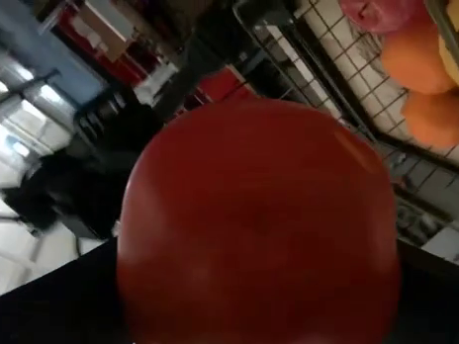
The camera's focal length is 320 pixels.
Query: How much distance separates the camera from the red fruit at 259,270 in cm? Number only.
Result: 6.4
